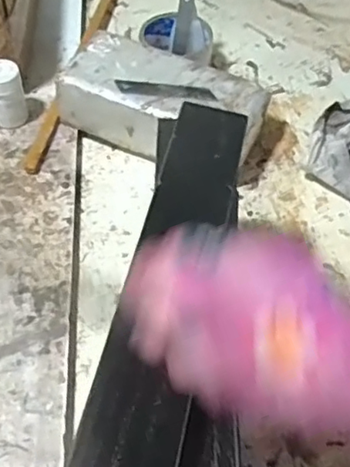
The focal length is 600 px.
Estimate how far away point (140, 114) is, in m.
0.600
